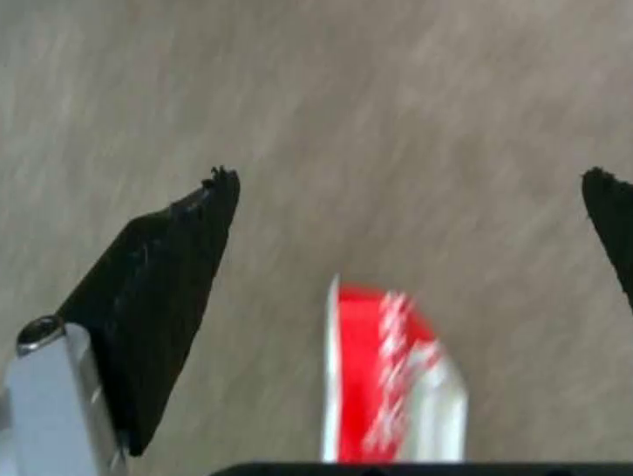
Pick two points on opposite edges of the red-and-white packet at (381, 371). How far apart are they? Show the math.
Real size ≈ 9.6 cm
Opposite edges: (326, 369), (459, 374)
Size in pixels = √((459 - 326)² + (374 - 369)²) = 133 px
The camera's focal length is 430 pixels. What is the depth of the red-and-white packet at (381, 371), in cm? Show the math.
Distance from the camera = focal length · real size / size in pixels = 430 · 9.6 / 133 = 31.0 cm
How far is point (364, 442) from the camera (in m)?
0.279
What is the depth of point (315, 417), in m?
0.294
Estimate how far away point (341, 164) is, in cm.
35.4
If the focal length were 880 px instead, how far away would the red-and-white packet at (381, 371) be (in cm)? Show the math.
Distance from the camera = focal length · real size / size in pixels = 880 · 9.6 / 133 = 63.5 cm
